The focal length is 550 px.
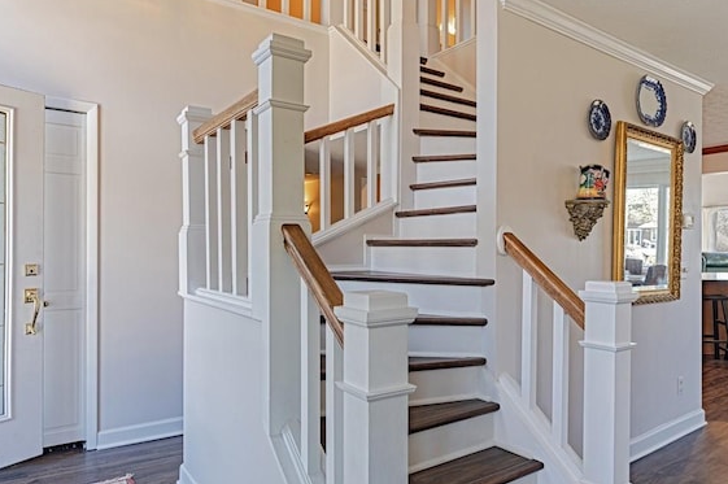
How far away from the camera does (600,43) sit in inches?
116

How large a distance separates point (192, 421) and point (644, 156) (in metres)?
2.93

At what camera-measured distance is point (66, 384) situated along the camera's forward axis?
3.32 m

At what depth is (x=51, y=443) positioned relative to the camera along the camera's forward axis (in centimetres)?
325

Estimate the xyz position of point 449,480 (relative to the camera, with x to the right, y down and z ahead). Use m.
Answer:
(0.31, 0.87, 1.99)

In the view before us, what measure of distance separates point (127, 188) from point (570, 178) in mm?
2615

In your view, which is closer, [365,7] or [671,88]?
[671,88]

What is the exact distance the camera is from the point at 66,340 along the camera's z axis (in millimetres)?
3327

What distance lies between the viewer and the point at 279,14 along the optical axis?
4002 mm

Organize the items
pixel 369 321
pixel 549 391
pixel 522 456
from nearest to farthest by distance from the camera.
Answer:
pixel 369 321 < pixel 522 456 < pixel 549 391

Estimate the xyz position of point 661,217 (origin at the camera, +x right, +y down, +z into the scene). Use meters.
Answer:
(1.87, -0.15, 3.41)

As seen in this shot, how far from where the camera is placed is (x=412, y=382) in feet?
7.46

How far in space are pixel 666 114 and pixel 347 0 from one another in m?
2.52

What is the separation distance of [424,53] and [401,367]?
3902mm

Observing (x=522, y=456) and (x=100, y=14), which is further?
(x=100, y=14)

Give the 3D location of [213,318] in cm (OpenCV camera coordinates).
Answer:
(-65, 33, 236)

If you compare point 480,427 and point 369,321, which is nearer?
point 369,321

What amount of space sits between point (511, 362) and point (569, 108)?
1341 mm

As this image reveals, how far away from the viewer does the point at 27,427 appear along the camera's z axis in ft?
10.0

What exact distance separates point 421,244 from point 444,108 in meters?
1.39

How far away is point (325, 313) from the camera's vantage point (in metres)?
1.58

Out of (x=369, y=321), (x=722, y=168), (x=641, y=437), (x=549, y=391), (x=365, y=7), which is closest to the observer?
(x=369, y=321)

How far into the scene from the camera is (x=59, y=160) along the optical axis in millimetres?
3315
